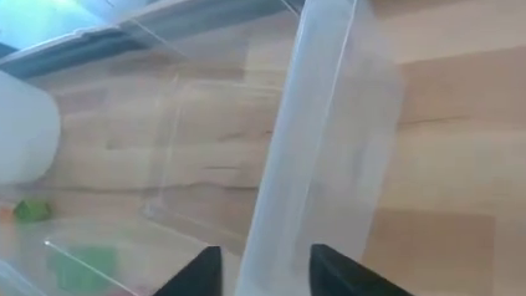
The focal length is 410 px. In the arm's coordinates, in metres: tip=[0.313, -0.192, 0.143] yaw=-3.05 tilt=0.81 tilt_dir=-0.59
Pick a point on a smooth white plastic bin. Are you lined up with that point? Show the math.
Smooth white plastic bin: at (221, 87)
Where the gripper would land, going straight down: (292, 267)
Offset right in the picture ≈ -0.142 m
Offset up in the picture ≈ 0.131 m
Picture right, in the arm's axes = (cos(yaw), sin(yaw)) = (cos(-3.05), sin(-3.05)) = (-0.996, -0.091)
Picture up, in the arm's axes = (-sin(yaw), cos(yaw)) = (0.091, -0.996)
Move = offset right * picture right + offset up * picture up = -0.142 * (-0.996, -0.091) + 0.131 * (0.091, -0.996) = (0.153, -0.118) m
Goal = tip + move = (0.313, -0.192) + (0.153, -0.118) = (0.466, -0.310) m
Distance to move = sqrt(0.153^2 + (-0.118)^2) = 0.193 m
Lined up (within 0.02 m)? 0.193 >= 0.02, so no
